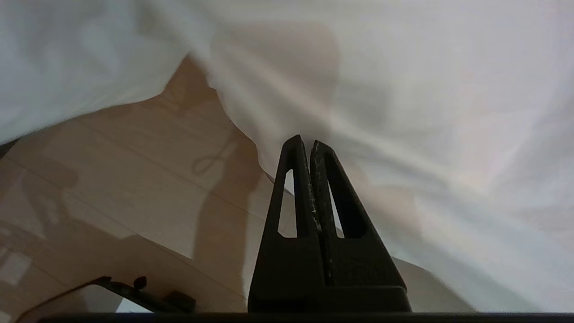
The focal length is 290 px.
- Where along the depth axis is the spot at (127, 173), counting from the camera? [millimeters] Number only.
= 894
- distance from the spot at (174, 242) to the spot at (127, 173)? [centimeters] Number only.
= 27.5
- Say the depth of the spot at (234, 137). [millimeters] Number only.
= 917
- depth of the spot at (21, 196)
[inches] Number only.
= 34.6
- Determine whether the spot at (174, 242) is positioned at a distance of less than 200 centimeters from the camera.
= Yes.
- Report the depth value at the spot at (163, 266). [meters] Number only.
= 0.795
